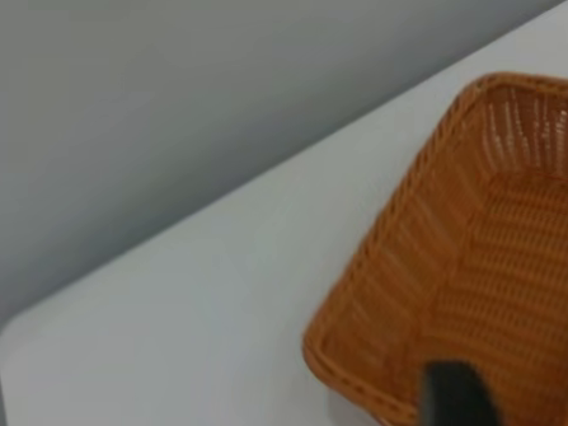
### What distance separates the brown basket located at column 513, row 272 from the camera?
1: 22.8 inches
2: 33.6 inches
1

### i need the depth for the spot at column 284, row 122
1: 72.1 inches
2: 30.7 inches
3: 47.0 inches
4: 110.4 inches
2

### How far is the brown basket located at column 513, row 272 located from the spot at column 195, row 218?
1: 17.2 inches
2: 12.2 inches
2

